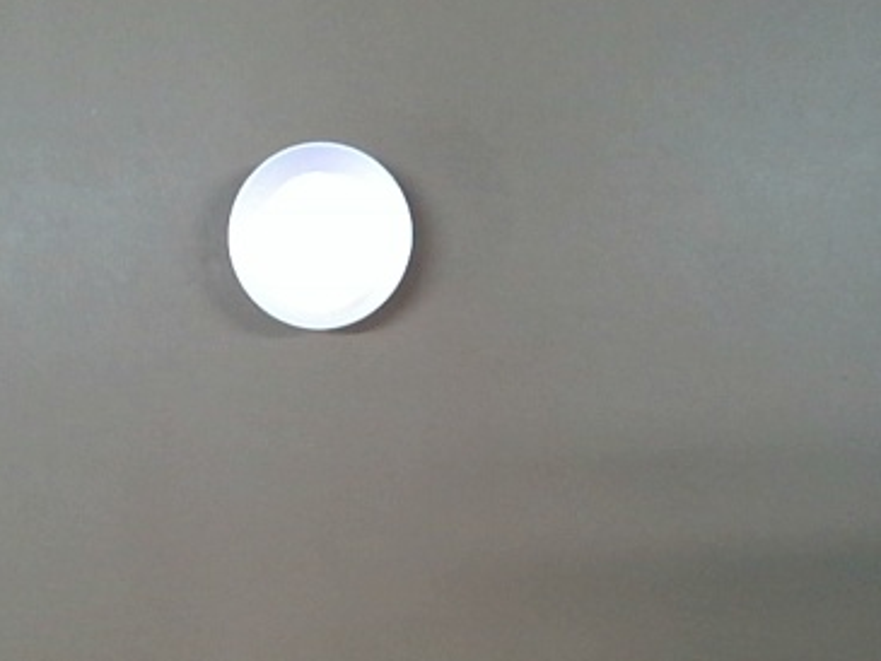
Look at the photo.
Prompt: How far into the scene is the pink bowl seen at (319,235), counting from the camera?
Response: 25.0in

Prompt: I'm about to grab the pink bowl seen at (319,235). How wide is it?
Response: 4.9in

